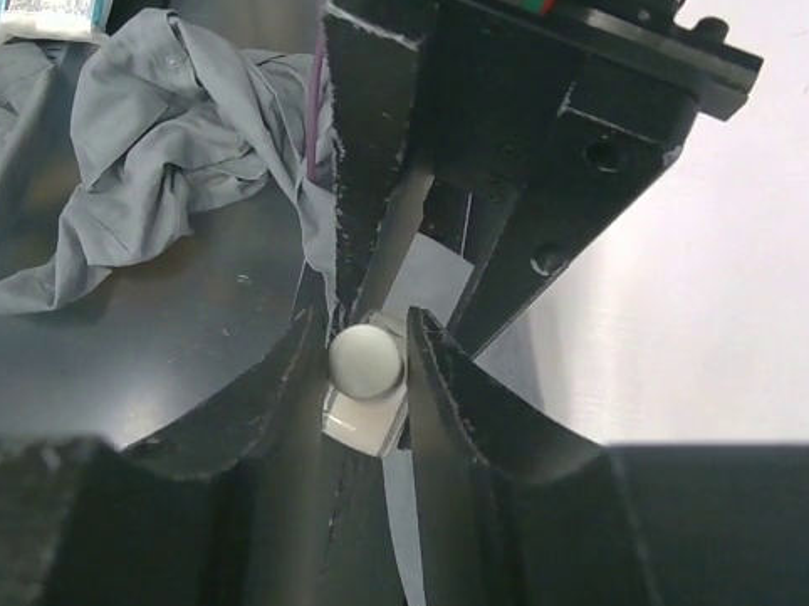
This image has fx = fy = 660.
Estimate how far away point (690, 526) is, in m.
0.032
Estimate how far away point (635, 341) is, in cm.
46.9
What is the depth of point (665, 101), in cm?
11.4
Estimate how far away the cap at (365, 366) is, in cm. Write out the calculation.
True size ≈ 1.6 cm
Edges: (365, 324), (365, 400)
Size in the image = 400 - 324 = 76 px
Distance = focal length · true size / size in the image = 660 · 1.6 / 76 = 13.9 cm
